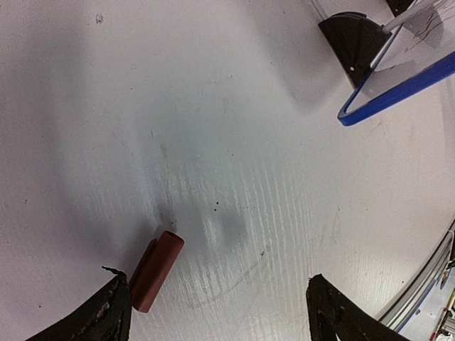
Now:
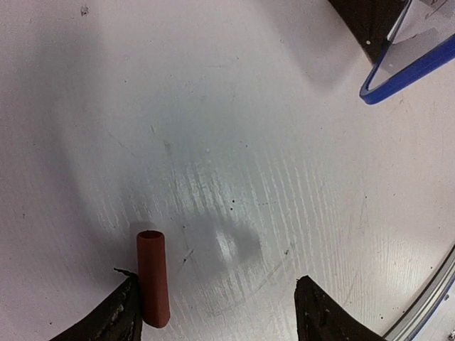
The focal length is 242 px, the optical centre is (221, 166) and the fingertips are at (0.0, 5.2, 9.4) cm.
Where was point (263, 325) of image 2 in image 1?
[238, 321]
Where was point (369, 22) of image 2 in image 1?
[354, 50]
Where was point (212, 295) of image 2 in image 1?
[193, 288]
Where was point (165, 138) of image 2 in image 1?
[162, 142]
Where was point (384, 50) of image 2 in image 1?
[366, 76]
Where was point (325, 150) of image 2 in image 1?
[303, 164]
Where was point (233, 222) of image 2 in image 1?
[216, 222]
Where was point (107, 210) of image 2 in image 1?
[105, 202]
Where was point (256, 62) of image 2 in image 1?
[247, 81]
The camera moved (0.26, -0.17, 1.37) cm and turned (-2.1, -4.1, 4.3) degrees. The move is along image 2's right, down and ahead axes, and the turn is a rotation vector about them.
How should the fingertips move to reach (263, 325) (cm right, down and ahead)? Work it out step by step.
In image 1: (238, 321)
Lens distortion: too large to triangulate
Depth by eye: about 12.2 cm
Right of the camera: about 2.5 cm
Down from the camera: about 9.6 cm
From the fingertips = (right, down, depth) - fingertips = (2.5, 9.6, 12.2) - (0.0, 5.2, 9.4) = (2.5, 4.4, 2.8) cm
Between the fingers? no
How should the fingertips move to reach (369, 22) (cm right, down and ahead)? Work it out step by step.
In image 1: (354, 50)
Lens distortion: too large to triangulate
Depth by eye: about 11.4 cm
Right of the camera: about 9.3 cm
Down from the camera: about -9.0 cm
From the fingertips = (right, down, depth) - fingertips = (9.3, -9.0, 11.4) - (0.0, 5.2, 9.4) = (9.3, -14.2, 2.0) cm
Between the fingers? no
